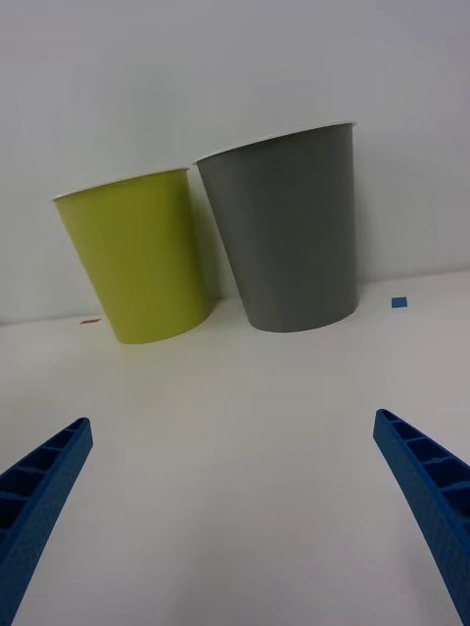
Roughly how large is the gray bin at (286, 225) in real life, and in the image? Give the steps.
Actual size ≈ 22.6 cm
Edge pixels: (273, 138), (315, 326)
Size in pixels = √((315 - 273)² + (326 - 138)²) = 193 px
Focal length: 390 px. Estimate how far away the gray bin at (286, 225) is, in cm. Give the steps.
Distance from the camera = focal length × actual size / size in pixels = 390 × 22.6 / 193 = 45.7 cm
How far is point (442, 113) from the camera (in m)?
0.497
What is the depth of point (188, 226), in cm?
56.5
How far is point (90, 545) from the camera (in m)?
0.245
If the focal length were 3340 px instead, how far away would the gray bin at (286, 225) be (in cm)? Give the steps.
Distance from the camera = focal length × actual size / size in pixels = 3340 × 22.6 / 193 = 391.1 cm
